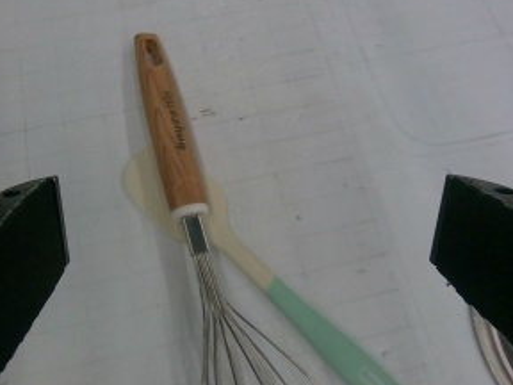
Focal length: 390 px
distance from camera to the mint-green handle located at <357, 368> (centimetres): 19.5
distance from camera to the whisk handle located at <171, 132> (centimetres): 21.3
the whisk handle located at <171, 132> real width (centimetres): 2.3
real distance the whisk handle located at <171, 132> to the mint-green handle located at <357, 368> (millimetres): 155
